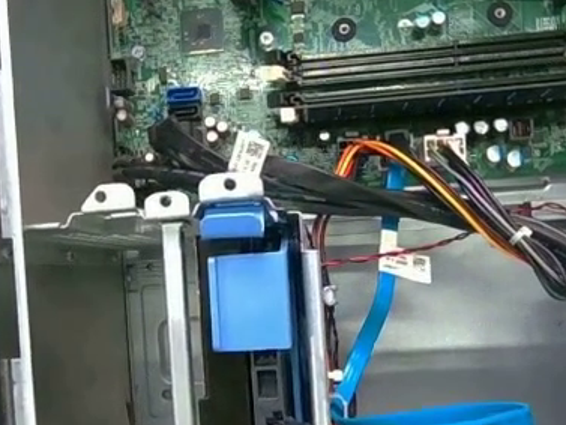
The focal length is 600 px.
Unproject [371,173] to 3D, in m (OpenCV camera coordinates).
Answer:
(0.043, -0.019, 0.298)

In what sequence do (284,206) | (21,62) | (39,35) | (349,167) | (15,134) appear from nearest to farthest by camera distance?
(15,134)
(21,62)
(39,35)
(284,206)
(349,167)

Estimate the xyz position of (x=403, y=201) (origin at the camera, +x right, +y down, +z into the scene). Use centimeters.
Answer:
(4.8, -0.4, 24.4)

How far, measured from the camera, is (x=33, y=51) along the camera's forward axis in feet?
0.659

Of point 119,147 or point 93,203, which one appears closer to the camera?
point 93,203

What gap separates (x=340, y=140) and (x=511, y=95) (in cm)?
7.9

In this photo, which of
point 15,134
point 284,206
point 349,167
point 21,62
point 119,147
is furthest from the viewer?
point 119,147

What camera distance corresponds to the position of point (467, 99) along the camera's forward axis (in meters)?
0.279

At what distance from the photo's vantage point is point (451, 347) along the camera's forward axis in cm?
30.8

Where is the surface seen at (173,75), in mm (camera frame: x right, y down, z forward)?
(-56, -69, 309)

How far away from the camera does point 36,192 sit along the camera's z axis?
176 mm

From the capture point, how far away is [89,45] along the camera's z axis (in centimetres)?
27.3

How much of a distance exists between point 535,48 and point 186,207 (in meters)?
0.210

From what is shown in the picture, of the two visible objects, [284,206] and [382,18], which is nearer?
[284,206]

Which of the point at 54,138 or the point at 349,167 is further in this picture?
the point at 349,167

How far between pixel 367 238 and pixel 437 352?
70mm

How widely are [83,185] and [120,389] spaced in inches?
4.36

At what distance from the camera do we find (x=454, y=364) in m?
0.307

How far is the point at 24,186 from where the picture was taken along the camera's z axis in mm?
166

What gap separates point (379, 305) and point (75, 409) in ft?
0.421

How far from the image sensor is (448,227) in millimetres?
262

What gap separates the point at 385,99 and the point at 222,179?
13.1 cm

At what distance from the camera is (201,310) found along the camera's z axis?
0.535ft
